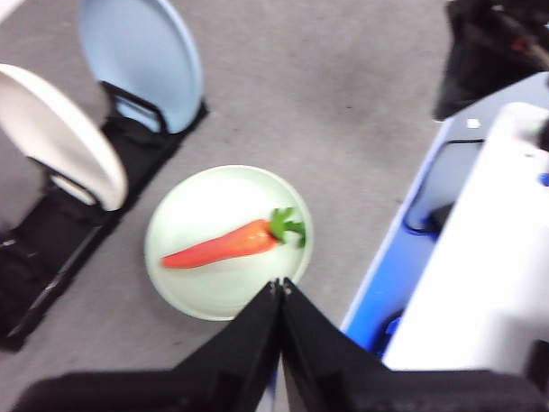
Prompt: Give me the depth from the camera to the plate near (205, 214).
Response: I'd estimate 0.528 metres.

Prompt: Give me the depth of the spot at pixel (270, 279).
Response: I'd estimate 0.483 metres.

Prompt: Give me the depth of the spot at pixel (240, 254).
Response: I'd estimate 0.478 metres.

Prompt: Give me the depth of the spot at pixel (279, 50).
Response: I'd estimate 0.648 metres.

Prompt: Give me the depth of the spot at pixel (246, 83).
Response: I'd estimate 0.626 metres.

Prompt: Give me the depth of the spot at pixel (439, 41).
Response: I'd estimate 0.619 metres.

